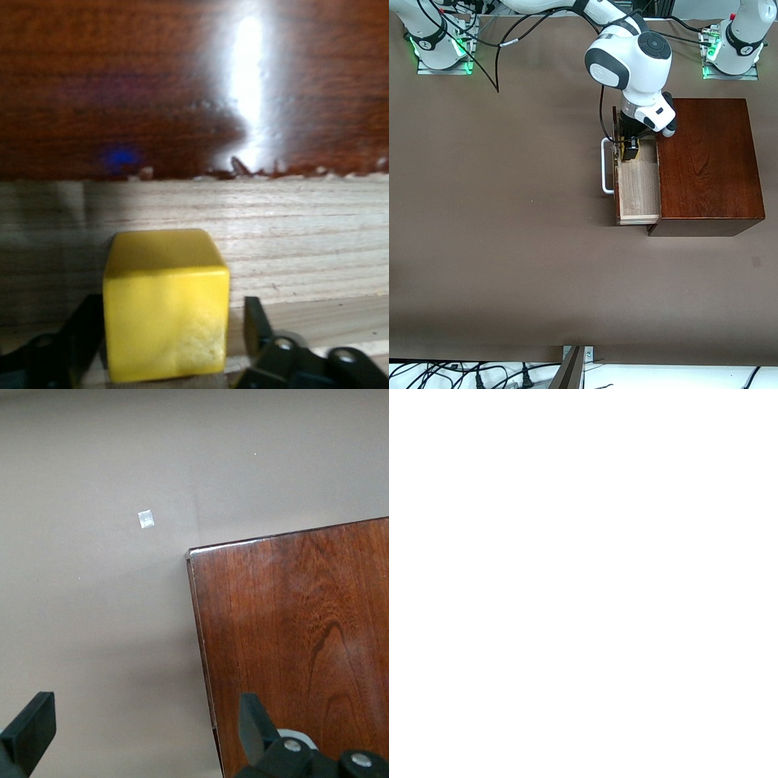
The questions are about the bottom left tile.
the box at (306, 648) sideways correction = right 18.1 cm
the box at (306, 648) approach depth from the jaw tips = 20.9 cm
